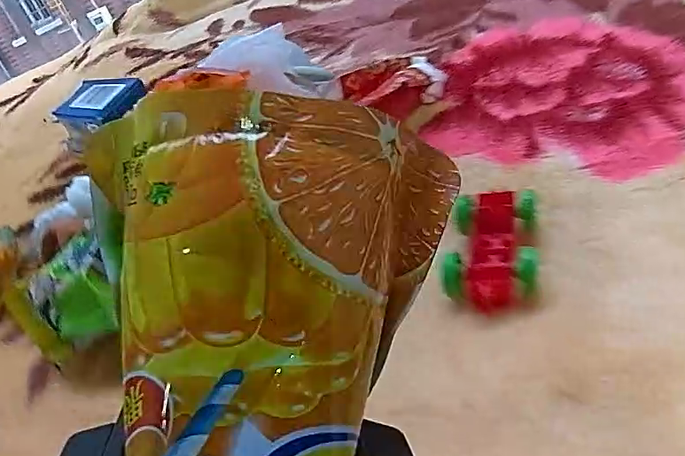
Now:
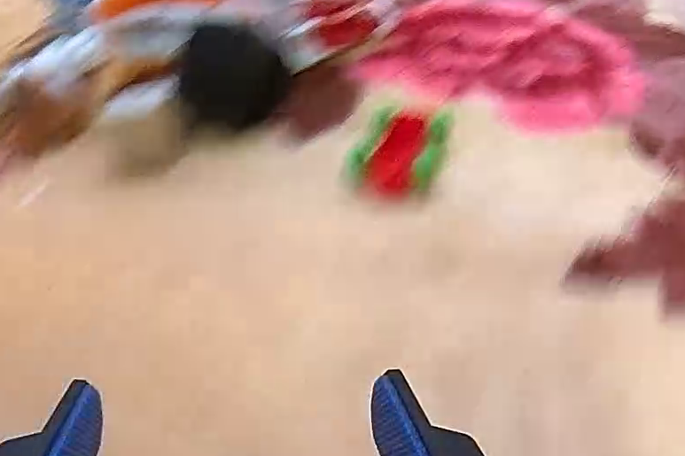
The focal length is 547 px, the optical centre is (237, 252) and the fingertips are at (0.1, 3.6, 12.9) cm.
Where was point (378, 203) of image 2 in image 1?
[486, 322]
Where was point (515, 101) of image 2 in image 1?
[590, 143]
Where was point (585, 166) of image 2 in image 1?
[682, 208]
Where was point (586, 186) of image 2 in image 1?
out of view
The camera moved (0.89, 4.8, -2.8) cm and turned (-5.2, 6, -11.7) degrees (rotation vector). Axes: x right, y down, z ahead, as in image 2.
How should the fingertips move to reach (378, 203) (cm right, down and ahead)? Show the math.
Match in image 1: (486, 322)
Lens distortion: too large to triangulate
Depth by eye: about 24.0 cm
Right of the camera: about 6.4 cm
Down from the camera: about -2.3 cm
Offset = (right, down, depth) - fingertips = (6.4, -2.3, 24.0) - (0.1, 3.6, 12.9) = (6.3, -5.9, 11.1) cm
Between the fingers? no
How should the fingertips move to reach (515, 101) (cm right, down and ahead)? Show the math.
Match in image 1: (590, 143)
Lens distortion: too large to triangulate
Depth by eye: about 28.7 cm
Right of the camera: about 16.6 cm
Down from the camera: about -9.1 cm
Offset = (right, down, depth) - fingertips = (16.6, -9.1, 28.7) - (0.1, 3.6, 12.9) = (16.5, -12.7, 15.8) cm
Between the fingers? no
